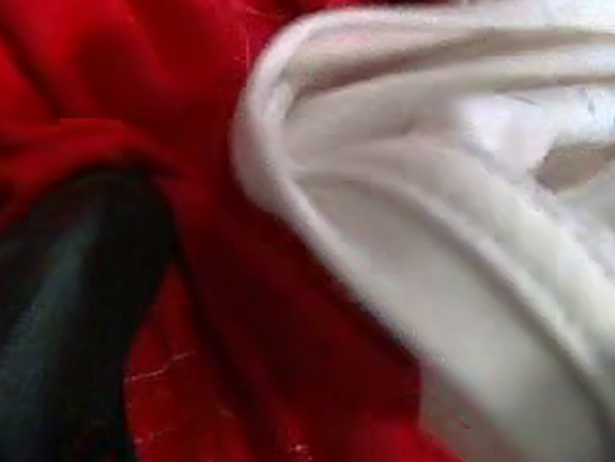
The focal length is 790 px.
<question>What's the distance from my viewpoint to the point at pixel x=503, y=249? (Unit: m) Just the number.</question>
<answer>0.069</answer>
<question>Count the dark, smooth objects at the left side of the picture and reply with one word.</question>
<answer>One</answer>
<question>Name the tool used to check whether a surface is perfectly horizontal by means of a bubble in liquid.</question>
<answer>A spirit level</answer>
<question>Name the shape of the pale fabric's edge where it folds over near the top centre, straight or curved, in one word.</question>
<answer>Curved</answer>
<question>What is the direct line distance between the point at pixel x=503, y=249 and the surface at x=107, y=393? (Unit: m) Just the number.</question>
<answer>0.040</answer>
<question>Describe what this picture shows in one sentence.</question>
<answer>A blurry close-up shows folded off-white fabric lying on red cloth, with a dark, smooth object at the lower left.</answer>
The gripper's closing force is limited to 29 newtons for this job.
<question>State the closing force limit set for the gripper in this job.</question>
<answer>29 newtons</answer>
